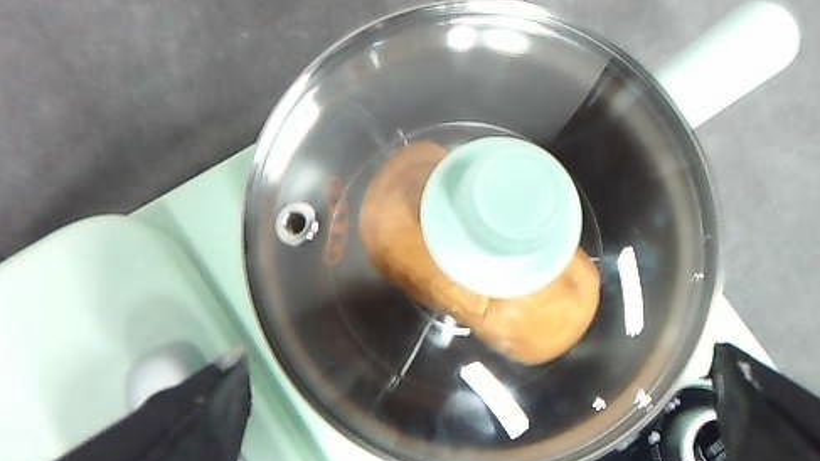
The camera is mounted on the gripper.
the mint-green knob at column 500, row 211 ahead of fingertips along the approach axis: 88 millimeters
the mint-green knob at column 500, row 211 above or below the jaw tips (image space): above
